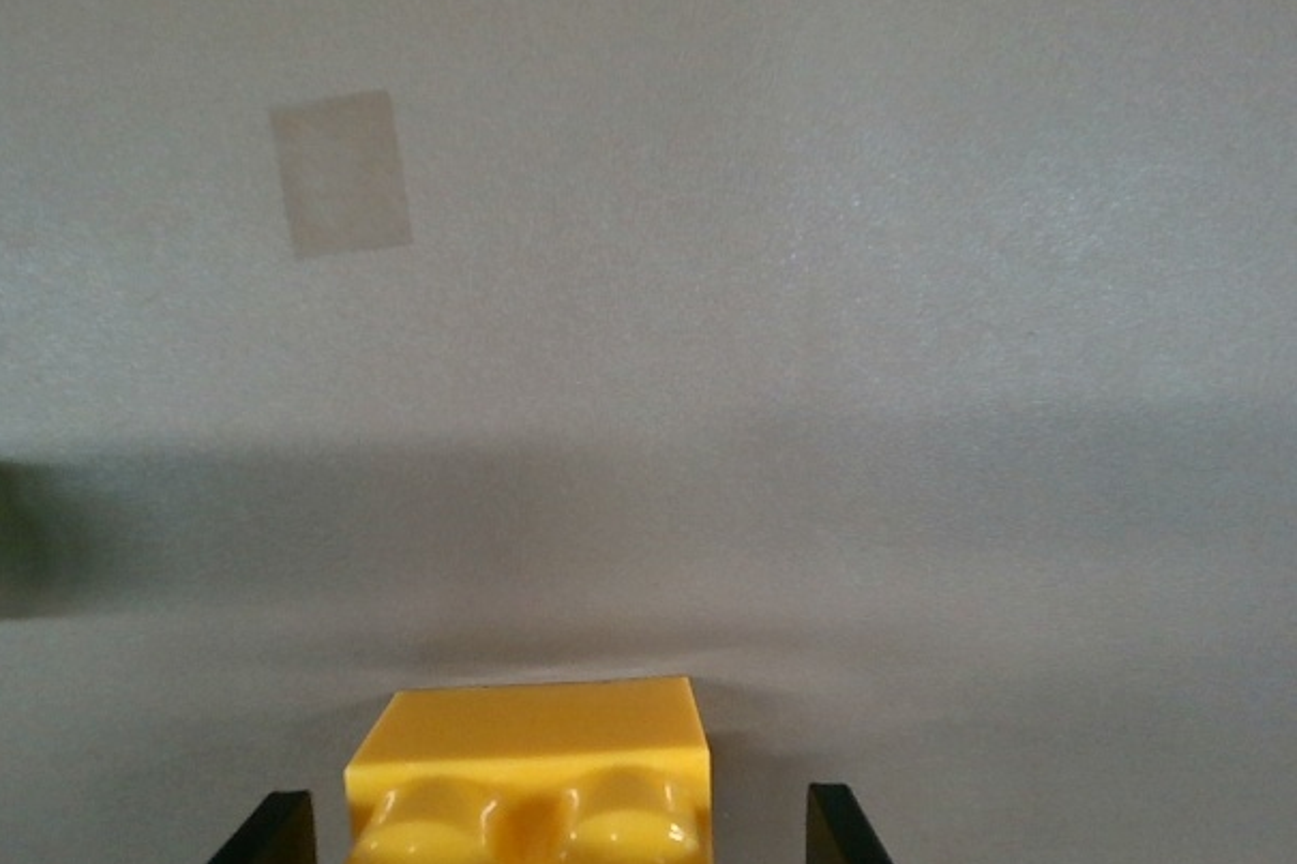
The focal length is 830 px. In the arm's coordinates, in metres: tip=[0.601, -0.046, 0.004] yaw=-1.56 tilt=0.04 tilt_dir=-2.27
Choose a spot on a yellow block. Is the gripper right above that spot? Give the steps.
Yellow block: pixel (530, 850)
Going straight down, the gripper lands at: (565, 803)
Offset right in the picture ≈ -0.005 m
Offset up in the picture ≈ 0.004 m
Picture right, in the arm's axes = (cos(yaw), sin(yaw)) = (cos(-1.56), sin(-1.56)) = (0.011, -1.000)
Picture up, in the arm's axes = (-sin(yaw), cos(yaw)) = (1.000, 0.011)
Move = offset right × picture right + offset up × picture up = -0.005 × (0.011, -1.000) + 0.004 × (1.000, 0.011) = (0.004, 0.005) m
Goal = tip + move = (0.601, -0.046) + (0.004, 0.005) = (0.605, -0.041) m
Length of the move = √(0.004² + 0.005²) = 0.006 m
Lined up (within 0.02 m)? 0.006 < 0.02, so yes
